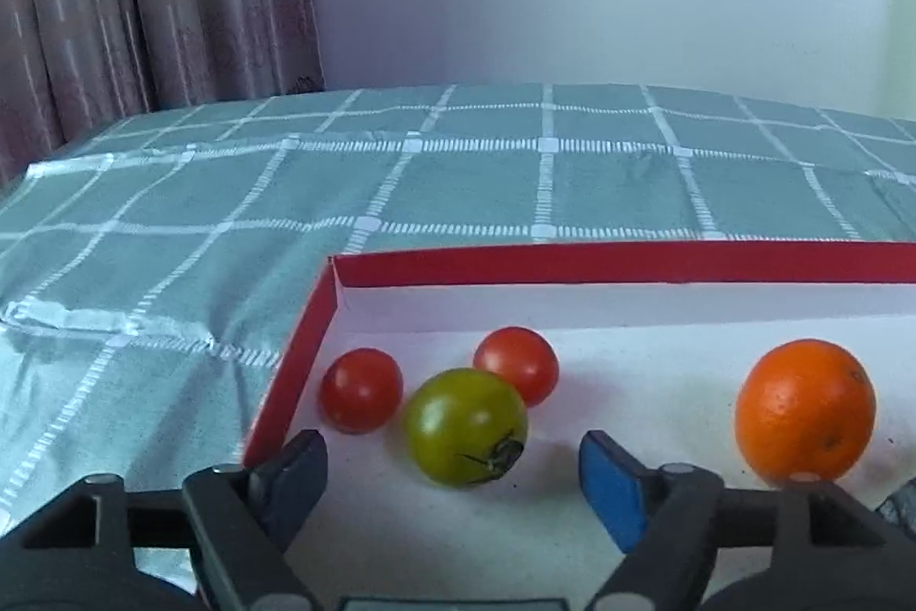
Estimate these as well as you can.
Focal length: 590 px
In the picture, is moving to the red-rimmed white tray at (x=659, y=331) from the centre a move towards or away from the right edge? towards
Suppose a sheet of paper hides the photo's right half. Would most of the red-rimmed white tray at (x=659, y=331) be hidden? yes
